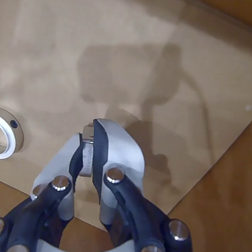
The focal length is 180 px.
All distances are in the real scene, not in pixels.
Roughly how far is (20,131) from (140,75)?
116mm

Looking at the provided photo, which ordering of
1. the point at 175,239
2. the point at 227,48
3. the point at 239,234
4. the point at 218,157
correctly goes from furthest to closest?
the point at 218,157 > the point at 227,48 > the point at 239,234 > the point at 175,239

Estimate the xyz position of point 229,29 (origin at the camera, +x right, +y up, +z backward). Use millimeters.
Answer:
(62, 58, -117)

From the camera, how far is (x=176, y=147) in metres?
0.149

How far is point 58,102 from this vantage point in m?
0.141

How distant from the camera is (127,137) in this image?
3.86 inches

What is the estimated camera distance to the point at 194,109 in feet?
0.450

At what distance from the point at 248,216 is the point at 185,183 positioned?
0.207 feet

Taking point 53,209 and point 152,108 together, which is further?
point 152,108

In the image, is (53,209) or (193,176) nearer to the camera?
(53,209)

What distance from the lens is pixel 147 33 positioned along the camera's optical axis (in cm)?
12.0

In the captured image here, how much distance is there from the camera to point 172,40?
121 millimetres

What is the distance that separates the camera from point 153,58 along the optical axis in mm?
125

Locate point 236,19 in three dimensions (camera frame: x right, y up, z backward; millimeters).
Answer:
(64, 62, -113)

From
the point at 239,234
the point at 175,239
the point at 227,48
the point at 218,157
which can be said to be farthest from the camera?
the point at 218,157

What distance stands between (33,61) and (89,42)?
0.047 metres

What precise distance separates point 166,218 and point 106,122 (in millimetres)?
61

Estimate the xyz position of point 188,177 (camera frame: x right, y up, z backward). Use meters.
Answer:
(0.051, -0.043, -0.158)

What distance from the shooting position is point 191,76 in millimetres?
129

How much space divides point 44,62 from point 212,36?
0.376 feet

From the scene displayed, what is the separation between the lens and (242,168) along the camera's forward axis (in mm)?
121
